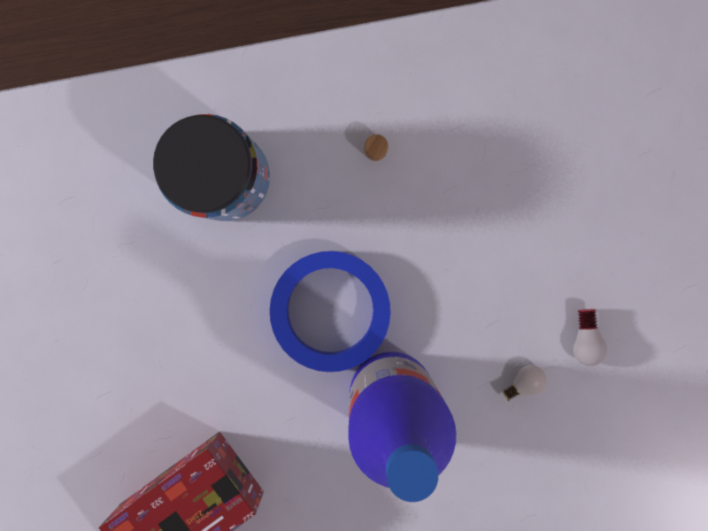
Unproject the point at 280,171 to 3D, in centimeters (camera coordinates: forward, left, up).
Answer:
(83.3, 6.6, 8.5)

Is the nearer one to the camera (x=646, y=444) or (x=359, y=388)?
(x=359, y=388)

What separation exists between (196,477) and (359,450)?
193mm

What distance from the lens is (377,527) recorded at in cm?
84.0

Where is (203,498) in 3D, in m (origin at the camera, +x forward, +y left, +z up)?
(0.765, 0.124, -0.192)

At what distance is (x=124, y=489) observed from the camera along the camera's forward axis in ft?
2.75

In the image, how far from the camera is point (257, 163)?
725mm

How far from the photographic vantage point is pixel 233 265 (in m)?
0.83

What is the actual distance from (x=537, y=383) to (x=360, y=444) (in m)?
0.24

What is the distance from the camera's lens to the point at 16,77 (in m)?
1.75

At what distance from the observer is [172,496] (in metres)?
0.77

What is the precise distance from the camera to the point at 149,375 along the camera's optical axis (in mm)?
837

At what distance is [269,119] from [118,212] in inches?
6.28

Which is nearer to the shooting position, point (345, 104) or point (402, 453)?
point (402, 453)

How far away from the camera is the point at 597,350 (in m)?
0.81

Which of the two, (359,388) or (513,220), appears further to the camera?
(513,220)

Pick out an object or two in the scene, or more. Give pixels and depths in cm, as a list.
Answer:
- box [193, 495]: 76.5 cm
- cylinder [376, 147]: 80.4 cm

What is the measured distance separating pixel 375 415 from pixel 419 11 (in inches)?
49.96
